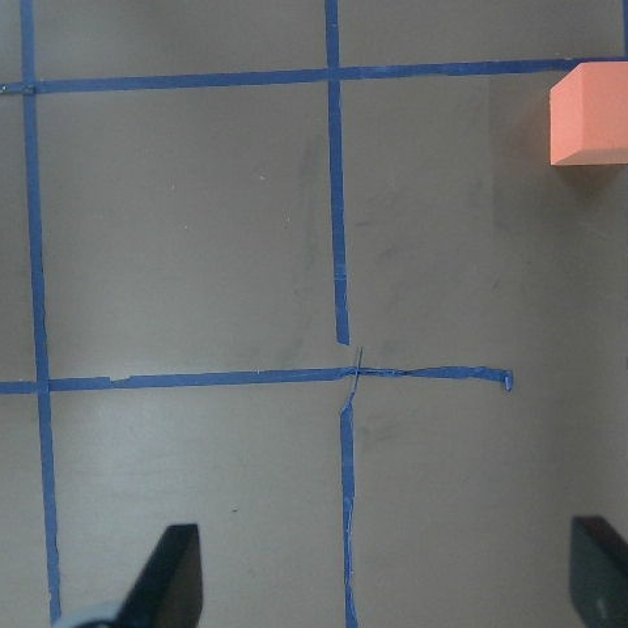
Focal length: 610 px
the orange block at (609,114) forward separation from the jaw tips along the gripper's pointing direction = 0.286m
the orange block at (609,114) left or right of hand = right
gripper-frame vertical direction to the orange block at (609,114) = up
